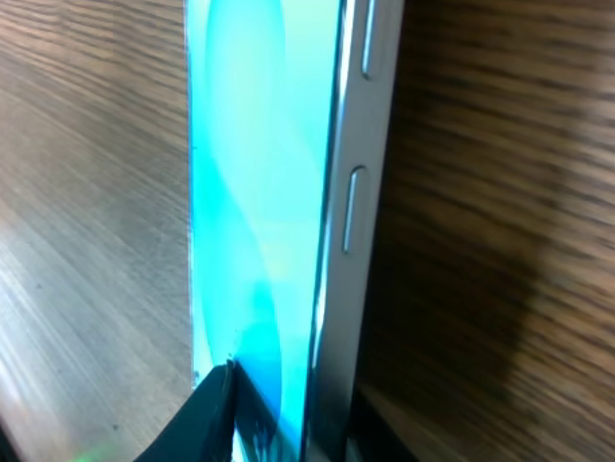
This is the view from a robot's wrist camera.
Tell me the distance between the camera and pixel (104,20).
[A] 12.5 inches [B] 5.2 inches [C] 8.1 inches
B
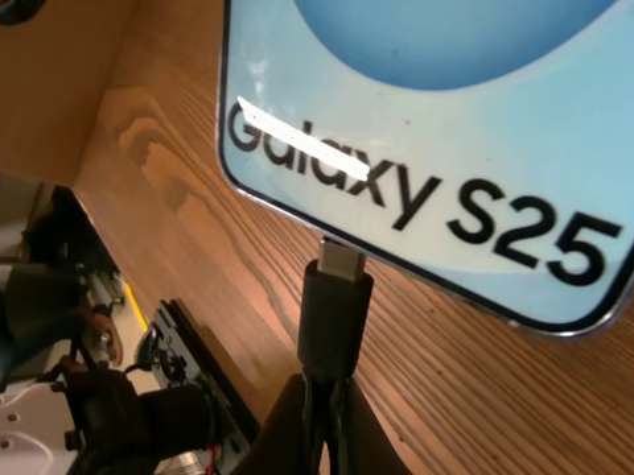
Tell me the distance between the camera and pixel (274,75).
[A] 1.4 inches [B] 2.7 inches
B
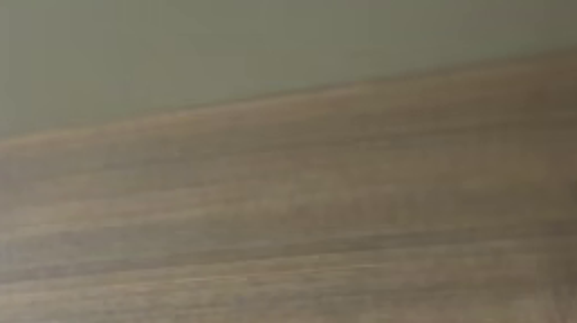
Tell me the distance between the camera and pixel (557,7).
[A] 23.1 inches [B] 36.7 inches
A
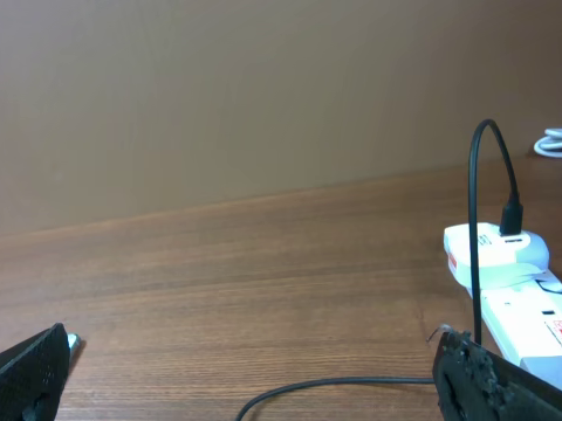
Tell me the distance between the camera and pixel (38,194).
[A] 7.0 inches [B] 25.9 inches [C] 16.8 inches [D] 10.9 inches
B
